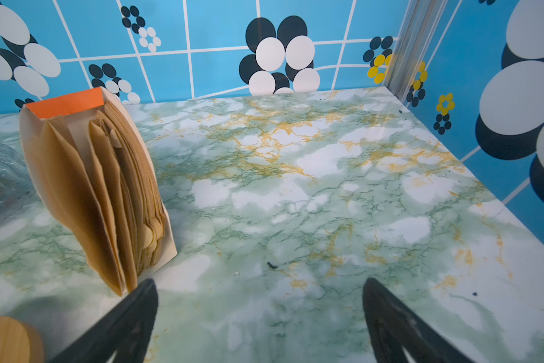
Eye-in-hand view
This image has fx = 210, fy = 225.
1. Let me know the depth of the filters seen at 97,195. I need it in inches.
6.0 inches
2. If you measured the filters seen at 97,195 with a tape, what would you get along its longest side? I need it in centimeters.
15.2 centimeters
